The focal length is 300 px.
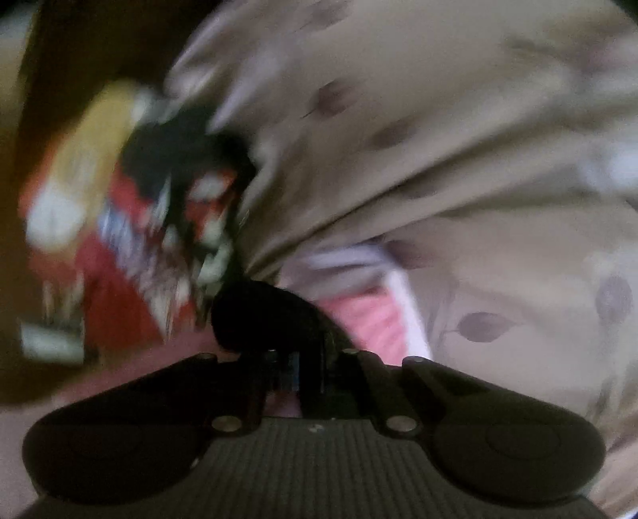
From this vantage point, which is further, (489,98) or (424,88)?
(424,88)

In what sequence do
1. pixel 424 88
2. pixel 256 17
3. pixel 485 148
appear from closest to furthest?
pixel 485 148
pixel 424 88
pixel 256 17

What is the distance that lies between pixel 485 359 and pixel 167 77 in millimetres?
707

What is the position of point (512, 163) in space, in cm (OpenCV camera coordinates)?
(21.0, -10.7, 24.9)

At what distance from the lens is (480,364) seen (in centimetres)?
40.8

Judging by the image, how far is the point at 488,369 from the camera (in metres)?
0.403

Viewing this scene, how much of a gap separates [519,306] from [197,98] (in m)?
0.612

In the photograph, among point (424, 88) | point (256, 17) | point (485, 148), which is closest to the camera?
point (485, 148)

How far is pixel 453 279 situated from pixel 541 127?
0.781 ft

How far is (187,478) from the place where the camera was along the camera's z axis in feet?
0.139

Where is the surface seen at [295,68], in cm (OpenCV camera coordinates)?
(-3.0, -31.1, 39.8)

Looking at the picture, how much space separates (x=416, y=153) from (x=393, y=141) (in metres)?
0.033

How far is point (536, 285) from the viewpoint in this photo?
12.78 inches

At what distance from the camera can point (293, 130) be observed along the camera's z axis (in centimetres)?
43.8

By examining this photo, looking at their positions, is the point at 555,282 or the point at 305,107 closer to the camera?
the point at 555,282

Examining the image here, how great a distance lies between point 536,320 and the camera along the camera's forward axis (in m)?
0.344

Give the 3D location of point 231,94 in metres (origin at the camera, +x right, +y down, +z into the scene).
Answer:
(-0.145, -0.294, 0.442)

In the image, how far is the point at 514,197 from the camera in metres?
0.266

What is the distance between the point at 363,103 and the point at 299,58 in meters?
0.135

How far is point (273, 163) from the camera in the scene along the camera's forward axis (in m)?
0.464

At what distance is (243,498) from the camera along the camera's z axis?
0.133ft

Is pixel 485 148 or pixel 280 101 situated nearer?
pixel 485 148

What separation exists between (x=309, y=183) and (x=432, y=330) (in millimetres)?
281
